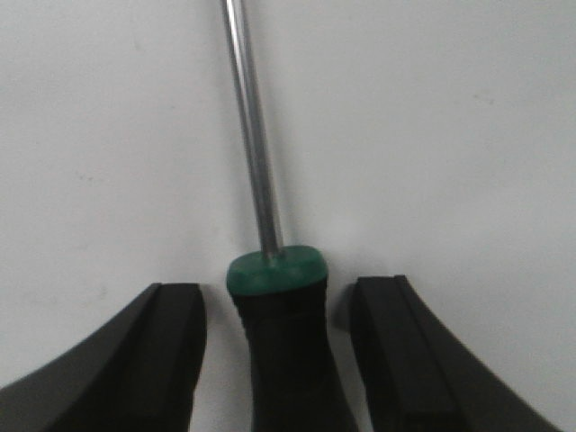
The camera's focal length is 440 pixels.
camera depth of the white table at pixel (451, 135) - 13 centimeters.
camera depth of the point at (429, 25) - 12 centimeters.
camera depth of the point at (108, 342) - 8 centimeters.
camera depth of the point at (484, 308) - 13 centimeters.
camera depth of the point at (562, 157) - 13 centimeters.
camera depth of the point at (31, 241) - 13 centimeters.
